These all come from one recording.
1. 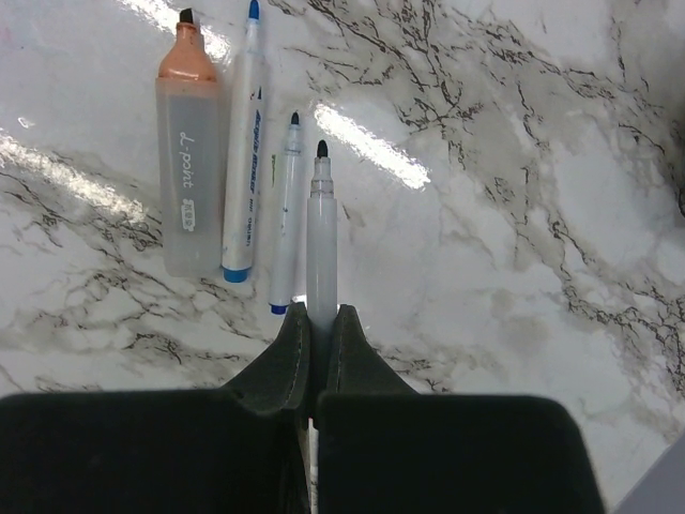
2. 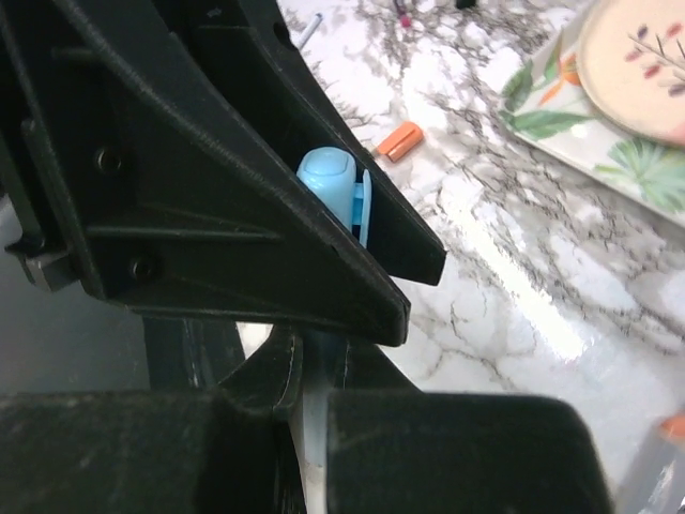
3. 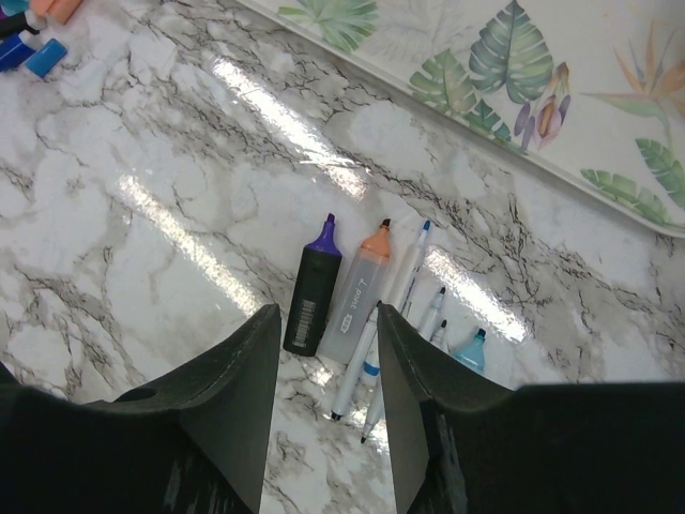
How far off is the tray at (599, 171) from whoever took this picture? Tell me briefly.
The depth at the tray at (599, 171) is 278 mm.
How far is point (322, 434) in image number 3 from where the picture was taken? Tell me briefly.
Point (322, 434) in image number 3 sits 298 mm from the camera.
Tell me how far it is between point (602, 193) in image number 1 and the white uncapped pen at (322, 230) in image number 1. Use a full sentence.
Measured in 3D, the distance from point (602, 193) in image number 1 to the white uncapped pen at (322, 230) in image number 1 is 159 mm.
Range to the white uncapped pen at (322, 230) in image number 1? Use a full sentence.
The z-distance from the camera to the white uncapped pen at (322, 230) in image number 1 is 124 mm.
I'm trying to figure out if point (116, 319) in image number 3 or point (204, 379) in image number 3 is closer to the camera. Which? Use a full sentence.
For point (116, 319) in image number 3 versus point (204, 379) in image number 3, closer to the camera is point (204, 379) in image number 3.
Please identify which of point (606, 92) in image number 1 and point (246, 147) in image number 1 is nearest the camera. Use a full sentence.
Comparing point (606, 92) in image number 1 with point (246, 147) in image number 1, the nearer to the camera is point (246, 147) in image number 1.
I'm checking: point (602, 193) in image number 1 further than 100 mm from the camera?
Yes
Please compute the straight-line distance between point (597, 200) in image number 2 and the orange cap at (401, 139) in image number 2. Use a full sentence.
The distance from point (597, 200) in image number 2 to the orange cap at (401, 139) in image number 2 is 177 mm.
